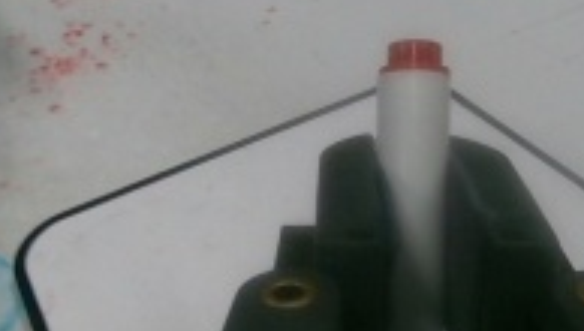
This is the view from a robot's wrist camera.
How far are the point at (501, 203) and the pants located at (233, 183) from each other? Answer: No pants in view.
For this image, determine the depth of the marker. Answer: 0.091m.
